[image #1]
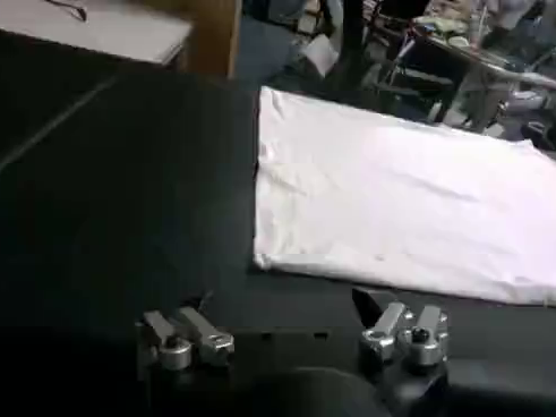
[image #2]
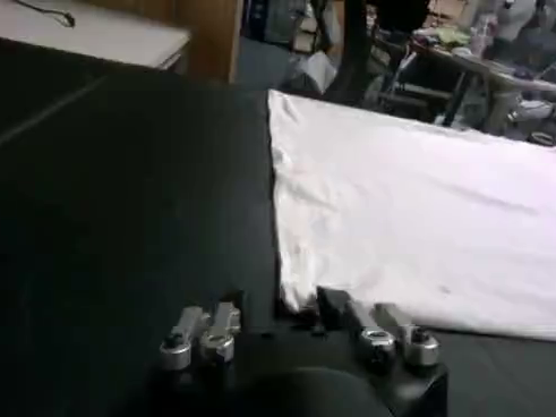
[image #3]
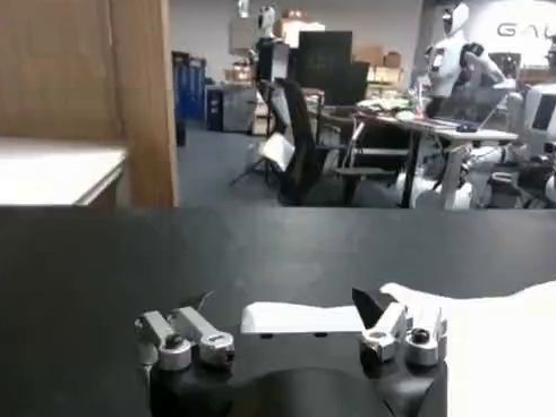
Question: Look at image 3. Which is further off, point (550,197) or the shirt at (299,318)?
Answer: point (550,197)

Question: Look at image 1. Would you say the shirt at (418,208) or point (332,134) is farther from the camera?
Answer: point (332,134)

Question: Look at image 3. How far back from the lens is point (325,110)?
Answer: 251.7 cm

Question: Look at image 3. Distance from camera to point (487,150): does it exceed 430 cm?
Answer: no

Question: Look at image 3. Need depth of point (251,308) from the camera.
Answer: 32.4 cm

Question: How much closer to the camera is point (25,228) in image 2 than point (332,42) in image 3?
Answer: 204.5 cm

